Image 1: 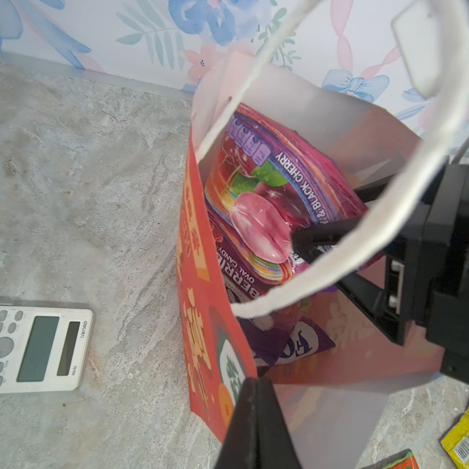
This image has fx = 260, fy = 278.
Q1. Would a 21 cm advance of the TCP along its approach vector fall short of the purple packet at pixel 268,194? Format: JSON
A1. {"value": false}

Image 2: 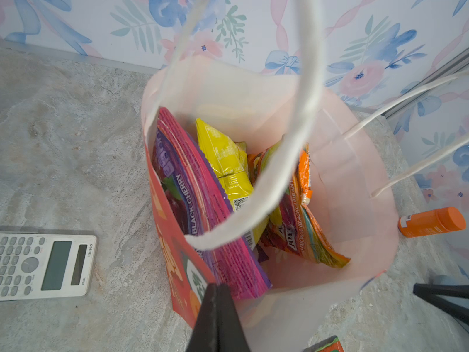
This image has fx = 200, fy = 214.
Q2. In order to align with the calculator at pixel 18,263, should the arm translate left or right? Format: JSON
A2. {"value": "left"}

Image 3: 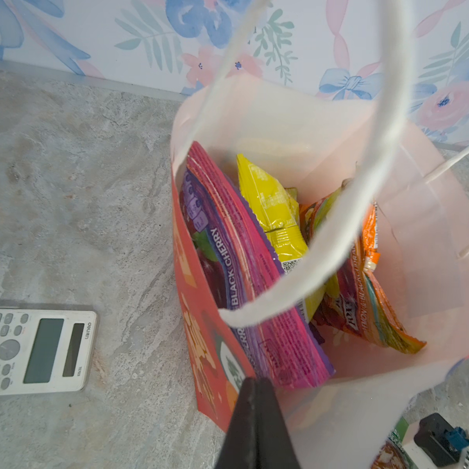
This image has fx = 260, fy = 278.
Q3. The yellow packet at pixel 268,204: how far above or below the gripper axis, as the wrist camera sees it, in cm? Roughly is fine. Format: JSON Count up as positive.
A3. {"up_cm": 3}

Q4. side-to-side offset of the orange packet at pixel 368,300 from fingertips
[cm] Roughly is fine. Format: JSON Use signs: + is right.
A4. {"right_cm": 8}

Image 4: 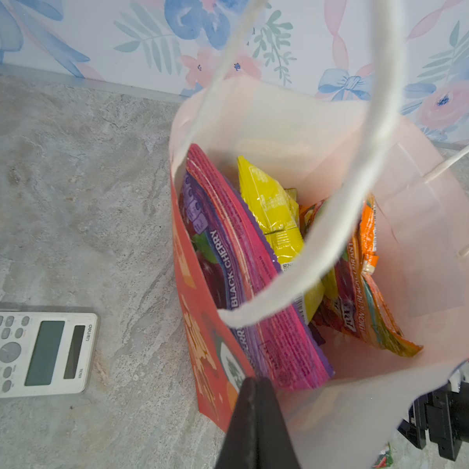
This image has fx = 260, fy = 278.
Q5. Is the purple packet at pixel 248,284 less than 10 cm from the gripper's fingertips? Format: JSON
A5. {"value": true}

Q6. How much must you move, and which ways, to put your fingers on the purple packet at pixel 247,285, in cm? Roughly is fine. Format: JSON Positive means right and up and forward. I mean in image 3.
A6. {"right_cm": 0, "up_cm": 1, "forward_cm": 5}

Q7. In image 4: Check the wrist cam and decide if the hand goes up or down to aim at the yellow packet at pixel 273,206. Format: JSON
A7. {"value": "up"}

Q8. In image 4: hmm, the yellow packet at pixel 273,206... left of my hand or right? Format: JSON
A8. {"value": "right"}

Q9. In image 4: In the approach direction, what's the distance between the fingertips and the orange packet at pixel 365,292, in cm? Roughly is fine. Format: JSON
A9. {"value_cm": 9}

